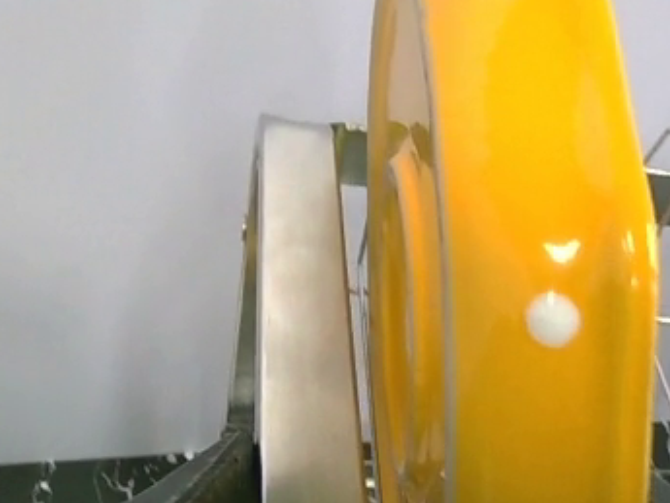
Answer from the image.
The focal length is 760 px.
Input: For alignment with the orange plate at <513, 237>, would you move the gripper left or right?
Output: right
